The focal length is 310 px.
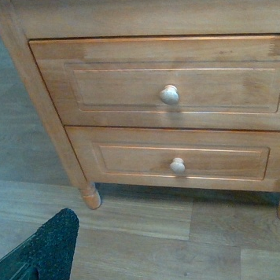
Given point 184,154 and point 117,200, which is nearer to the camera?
point 184,154

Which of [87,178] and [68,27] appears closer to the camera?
[68,27]

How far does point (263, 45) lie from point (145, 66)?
0.150 meters

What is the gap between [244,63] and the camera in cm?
38.2

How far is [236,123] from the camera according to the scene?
451 millimetres

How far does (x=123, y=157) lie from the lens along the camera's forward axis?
1.844ft

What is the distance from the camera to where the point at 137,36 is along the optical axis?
15.54 inches

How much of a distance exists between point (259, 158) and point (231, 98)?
0.427 ft

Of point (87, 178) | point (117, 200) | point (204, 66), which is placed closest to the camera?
point (204, 66)

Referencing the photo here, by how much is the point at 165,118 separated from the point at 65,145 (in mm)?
198

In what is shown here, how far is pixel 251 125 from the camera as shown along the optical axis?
448mm

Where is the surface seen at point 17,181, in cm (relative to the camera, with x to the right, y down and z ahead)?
(-31.4, 10.7, 83.5)

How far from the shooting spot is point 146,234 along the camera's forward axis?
2.140 ft

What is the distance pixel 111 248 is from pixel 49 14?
1.481 feet

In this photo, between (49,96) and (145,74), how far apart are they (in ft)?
0.528

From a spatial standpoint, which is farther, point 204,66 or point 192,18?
point 204,66

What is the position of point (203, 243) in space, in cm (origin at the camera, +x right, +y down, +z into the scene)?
(12.7, 20.8, 61.4)

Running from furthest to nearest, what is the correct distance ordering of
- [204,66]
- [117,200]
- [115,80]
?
1. [117,200]
2. [115,80]
3. [204,66]

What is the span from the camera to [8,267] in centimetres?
7.3

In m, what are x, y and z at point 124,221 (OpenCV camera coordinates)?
(-0.033, 0.178, 0.685)

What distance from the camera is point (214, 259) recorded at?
58.4cm

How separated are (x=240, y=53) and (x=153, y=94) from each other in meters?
0.132

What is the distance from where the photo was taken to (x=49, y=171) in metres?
0.843
